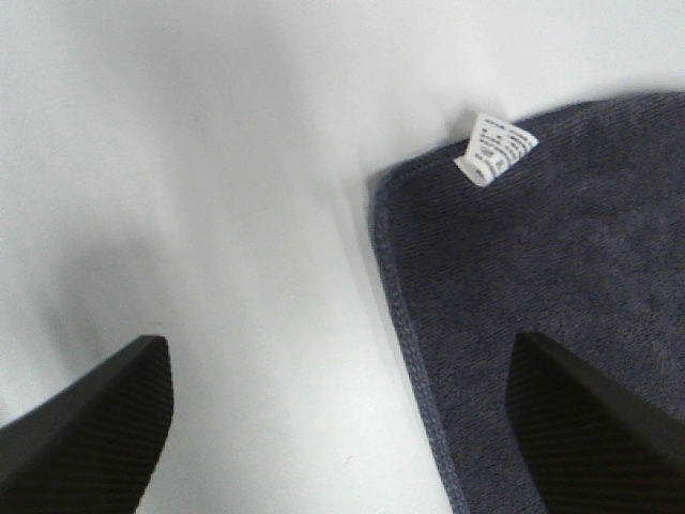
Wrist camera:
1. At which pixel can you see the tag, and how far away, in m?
x=495, y=148, 0.18 meters
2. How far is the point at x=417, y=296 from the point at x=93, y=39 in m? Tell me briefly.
roughly 0.13 meters
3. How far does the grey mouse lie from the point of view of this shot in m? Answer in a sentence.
I can't see the grey mouse here.
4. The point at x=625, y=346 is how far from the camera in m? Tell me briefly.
Estimated at 0.21 meters.
